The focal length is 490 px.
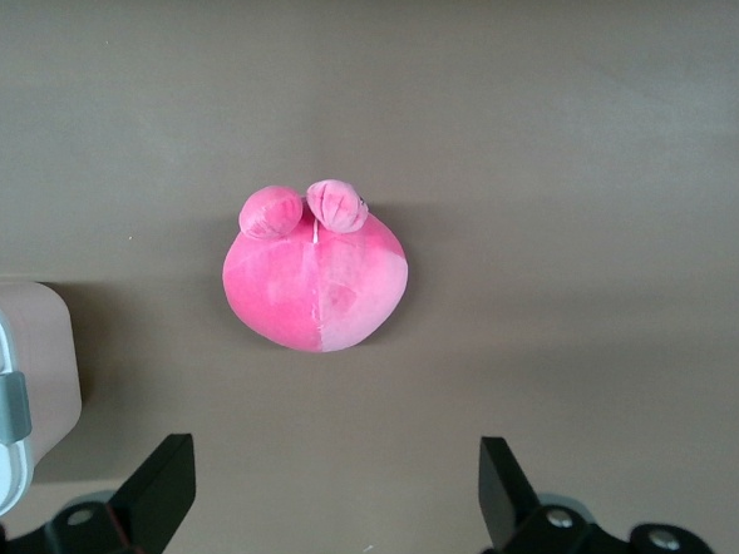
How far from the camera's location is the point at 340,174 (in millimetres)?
565

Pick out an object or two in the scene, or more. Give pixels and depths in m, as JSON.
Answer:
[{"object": "toy", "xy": [315, 272], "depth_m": 0.443}, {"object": "box", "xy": [14, 397], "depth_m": 0.441}]

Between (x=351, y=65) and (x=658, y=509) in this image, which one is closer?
(x=351, y=65)

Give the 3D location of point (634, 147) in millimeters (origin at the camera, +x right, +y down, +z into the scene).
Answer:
(310, -152, 559)

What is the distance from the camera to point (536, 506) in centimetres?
11.2

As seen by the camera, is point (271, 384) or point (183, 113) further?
point (271, 384)

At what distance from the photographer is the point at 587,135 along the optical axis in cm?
55.7

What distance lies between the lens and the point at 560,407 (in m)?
0.609

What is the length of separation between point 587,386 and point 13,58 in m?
0.780

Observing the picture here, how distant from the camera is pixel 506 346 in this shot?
59.7cm

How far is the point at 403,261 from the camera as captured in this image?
1.673 ft

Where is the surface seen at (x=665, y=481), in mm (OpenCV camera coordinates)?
(386, 268, 625)

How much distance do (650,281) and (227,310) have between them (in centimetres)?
51.5

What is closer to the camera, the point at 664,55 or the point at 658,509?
the point at 664,55

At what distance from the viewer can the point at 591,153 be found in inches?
22.07

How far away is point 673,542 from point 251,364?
0.550 metres

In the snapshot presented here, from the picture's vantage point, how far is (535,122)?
55.5 centimetres

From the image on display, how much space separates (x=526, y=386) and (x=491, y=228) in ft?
0.669
